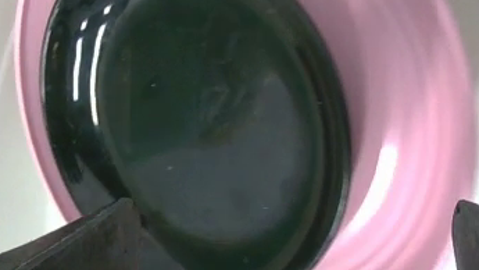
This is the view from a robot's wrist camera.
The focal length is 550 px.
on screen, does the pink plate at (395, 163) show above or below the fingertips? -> Above
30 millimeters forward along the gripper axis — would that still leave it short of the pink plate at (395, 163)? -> Yes
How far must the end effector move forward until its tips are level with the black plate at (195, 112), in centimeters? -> 6.1 centimeters
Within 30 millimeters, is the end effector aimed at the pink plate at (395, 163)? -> No
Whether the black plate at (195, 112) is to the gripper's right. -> No
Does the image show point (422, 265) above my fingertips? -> No
